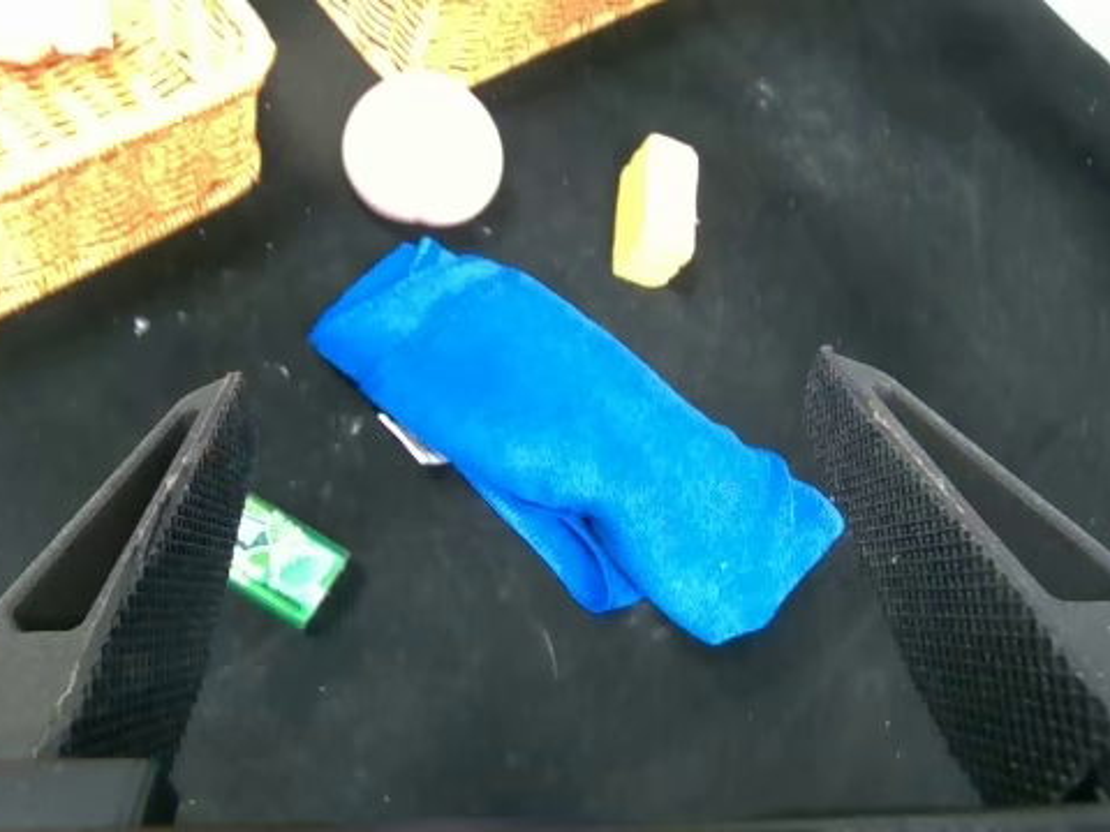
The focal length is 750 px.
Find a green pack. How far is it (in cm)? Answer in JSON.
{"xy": [287, 562], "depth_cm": 25.4}
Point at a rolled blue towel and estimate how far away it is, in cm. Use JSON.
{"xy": [579, 440], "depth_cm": 26.6}
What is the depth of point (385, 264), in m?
0.305
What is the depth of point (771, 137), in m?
0.435
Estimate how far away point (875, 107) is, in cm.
47.2
